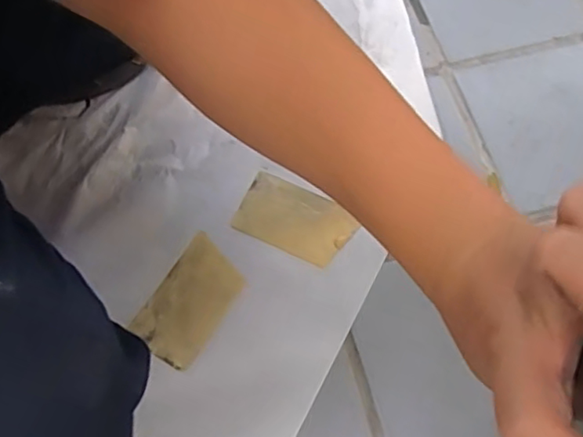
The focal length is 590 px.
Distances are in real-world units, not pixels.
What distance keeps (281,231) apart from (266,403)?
176 millimetres

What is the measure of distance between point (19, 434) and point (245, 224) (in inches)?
17.11

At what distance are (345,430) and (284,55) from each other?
1.260 feet

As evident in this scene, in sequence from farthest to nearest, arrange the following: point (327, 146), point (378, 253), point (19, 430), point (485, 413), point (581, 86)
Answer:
point (581, 86) > point (378, 253) > point (485, 413) > point (327, 146) > point (19, 430)

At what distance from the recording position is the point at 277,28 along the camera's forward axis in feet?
0.994

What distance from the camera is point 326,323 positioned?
58.6cm

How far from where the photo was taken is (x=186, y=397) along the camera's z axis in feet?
1.866

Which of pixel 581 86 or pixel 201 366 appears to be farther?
pixel 581 86

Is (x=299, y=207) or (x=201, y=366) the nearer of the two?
(x=201, y=366)

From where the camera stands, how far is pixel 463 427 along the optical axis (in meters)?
0.554

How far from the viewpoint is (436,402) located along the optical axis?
1.875 feet

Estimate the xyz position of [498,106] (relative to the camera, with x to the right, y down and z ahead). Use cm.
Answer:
(24.4, -13.1, 69.6)

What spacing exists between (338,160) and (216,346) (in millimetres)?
338

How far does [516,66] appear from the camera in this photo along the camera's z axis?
70.9 centimetres

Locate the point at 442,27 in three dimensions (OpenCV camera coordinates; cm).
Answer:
(18.7, -23.8, 73.6)

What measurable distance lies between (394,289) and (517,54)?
1.099 ft

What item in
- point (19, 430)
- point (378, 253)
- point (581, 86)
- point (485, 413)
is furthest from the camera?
point (581, 86)

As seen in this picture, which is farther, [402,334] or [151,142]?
[151,142]

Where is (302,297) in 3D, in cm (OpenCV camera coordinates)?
(1.1, 8.1, 60.0)

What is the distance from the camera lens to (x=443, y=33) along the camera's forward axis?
73.3 cm

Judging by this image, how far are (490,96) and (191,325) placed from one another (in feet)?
1.419

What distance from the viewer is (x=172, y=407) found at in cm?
56.4

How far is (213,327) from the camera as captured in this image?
23.14 inches
